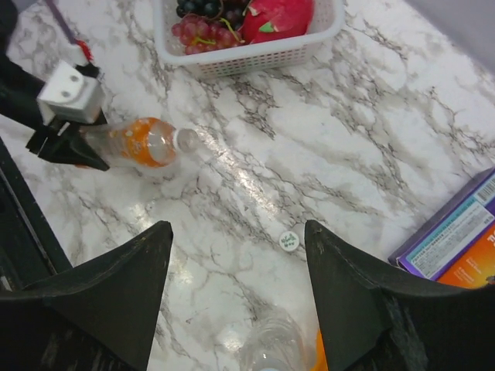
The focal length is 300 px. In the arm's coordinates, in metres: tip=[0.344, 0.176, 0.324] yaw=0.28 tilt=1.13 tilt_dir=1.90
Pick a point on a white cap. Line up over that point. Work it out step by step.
White cap: pixel (288, 239)
Going straight down, the gripper lands at: (267, 254)
Offset right in the picture: about 0.031 m
Offset up in the picture: about 0.019 m
Picture right, in the arm's axes = (cos(yaw), sin(yaw)) = (cos(0.28), sin(0.28)) = (0.961, 0.276)
Picture up, in the arm's axes = (-sin(yaw), cos(yaw)) = (-0.276, 0.961)
Move = offset right * picture right + offset up * picture up = 0.031 * (0.961, 0.276) + 0.019 * (-0.276, 0.961) = (0.025, 0.027) m
Goal = tip + move = (0.344, 0.176) + (0.025, 0.027) = (0.369, 0.203) m
Length of the move = sqrt(0.025^2 + 0.027^2) = 0.037 m
Lined up before moving (within 0.02 m)? 0.037 >= 0.02, so no
